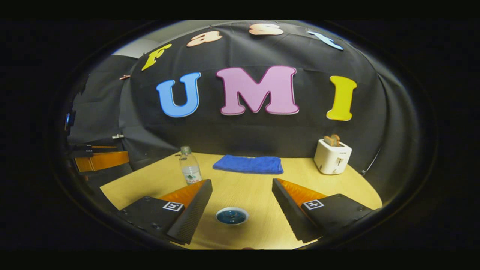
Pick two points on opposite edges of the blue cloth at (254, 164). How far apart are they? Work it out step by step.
Real size ≈ 34.4 cm
Edges: (215, 163), (281, 165)
Apparent size = √((281 − 215)² + (165 − 163)²) = 66 px
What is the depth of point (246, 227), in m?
0.243
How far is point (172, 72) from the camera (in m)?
0.608
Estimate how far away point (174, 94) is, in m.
0.657
